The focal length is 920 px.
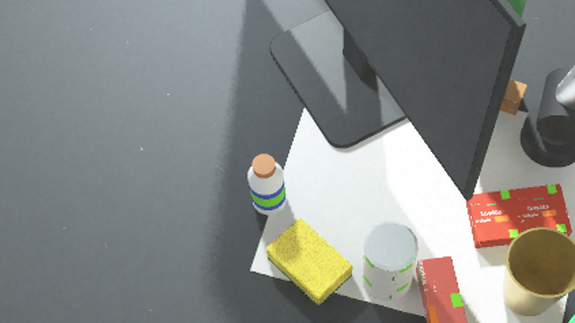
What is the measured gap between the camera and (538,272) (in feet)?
3.98

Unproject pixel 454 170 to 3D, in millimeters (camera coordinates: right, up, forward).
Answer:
(206, -12, 1150)

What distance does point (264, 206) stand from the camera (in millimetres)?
1261

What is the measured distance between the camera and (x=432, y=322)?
116.1 centimetres

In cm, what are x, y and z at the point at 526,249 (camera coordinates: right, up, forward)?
(30.1, -11.1, 116.9)

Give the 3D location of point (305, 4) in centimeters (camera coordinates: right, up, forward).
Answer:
(2.7, 24.2, 144.7)

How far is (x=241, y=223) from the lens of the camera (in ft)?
4.21

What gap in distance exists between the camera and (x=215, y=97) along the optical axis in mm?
1379

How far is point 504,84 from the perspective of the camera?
0.93 meters

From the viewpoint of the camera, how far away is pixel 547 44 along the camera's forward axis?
4.559 feet

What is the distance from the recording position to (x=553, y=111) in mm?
1194

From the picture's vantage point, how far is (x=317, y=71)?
1.38 m
